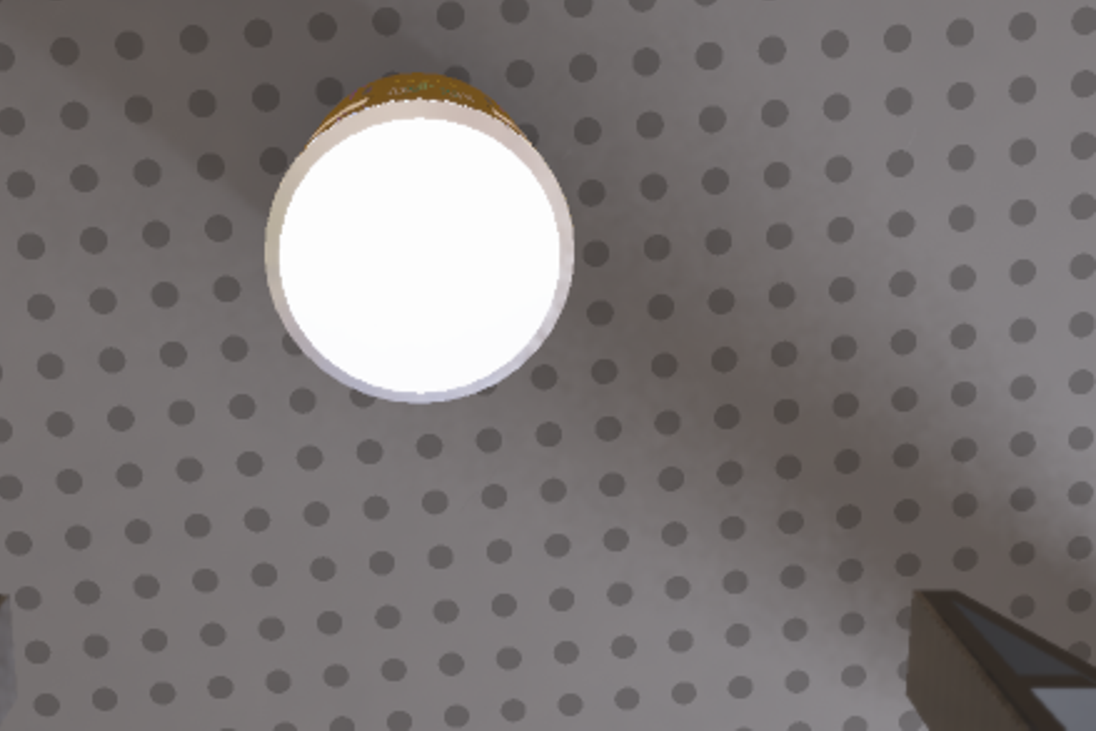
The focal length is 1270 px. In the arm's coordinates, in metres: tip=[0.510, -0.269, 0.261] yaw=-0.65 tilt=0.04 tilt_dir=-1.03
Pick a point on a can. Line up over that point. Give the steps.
Can: pixel (418, 243)
Where the gripper would land: (431, 252)
Gap right in the image ≈ -0.003 m
Gap up in the image ≈ 0.001 m
Image right, in the arm's axes = (cos(yaw), sin(yaw)) = (cos(-0.65), sin(-0.65)) = (0.796, -0.605)
Image up, in the arm's axes = (-sin(yaw), cos(yaw)) = (0.605, 0.796)
Move = gap right × image right + gap up × image up = -0.003 × (0.796, -0.605) + 0.001 × (0.605, 0.796) = (-0.002, 0.003) m
Target = tip + move = (0.510, -0.269) + (-0.002, 0.003) = (0.508, -0.266) m
Distance to move = √((-0.002)² + 0.003²) = 0.004 m
Lined up before moving (within 0.02 m)? 0.004 < 0.02, so yes
